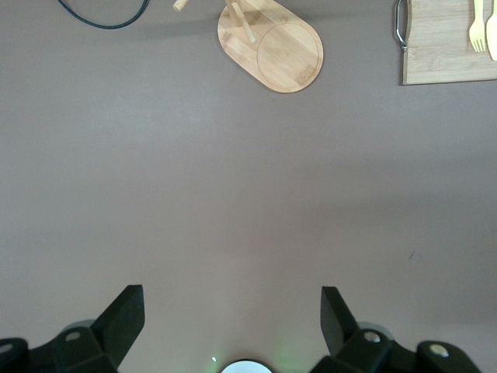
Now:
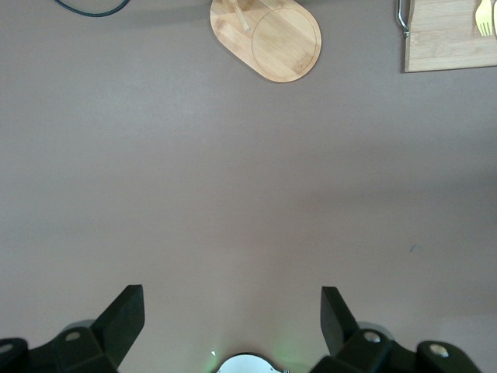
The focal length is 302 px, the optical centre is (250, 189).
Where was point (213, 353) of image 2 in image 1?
[213, 359]
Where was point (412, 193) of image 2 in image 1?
[411, 201]
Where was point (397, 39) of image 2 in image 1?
[396, 53]
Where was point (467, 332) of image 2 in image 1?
[467, 341]
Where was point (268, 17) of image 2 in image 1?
[273, 31]
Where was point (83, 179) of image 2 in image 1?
[90, 184]
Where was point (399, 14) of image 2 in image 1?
[397, 30]
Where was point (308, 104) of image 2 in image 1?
[310, 114]
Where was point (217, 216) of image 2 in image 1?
[220, 221]
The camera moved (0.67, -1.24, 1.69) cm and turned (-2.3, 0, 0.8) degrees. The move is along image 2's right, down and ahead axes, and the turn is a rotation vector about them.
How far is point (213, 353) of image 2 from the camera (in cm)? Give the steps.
Same point in image 1: (213, 359)
Lens distortion: small
Corrected for the turn = (213, 359) rotated by (2.3, 0, -0.8) degrees = (216, 344)
Shift in y = 344 - 353 = -9 px, too small to triangulate
Estimated depth ≈ 72.8 cm
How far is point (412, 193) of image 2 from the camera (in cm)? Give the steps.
Same point in image 1: (411, 201)
Lens distortion: small
Corrected for the turn = (411, 201) rotated by (2.3, 0, -0.8) degrees = (411, 187)
Shift in y = 187 - 193 = -6 px, too small to triangulate
Estimated depth ≈ 61.8 cm
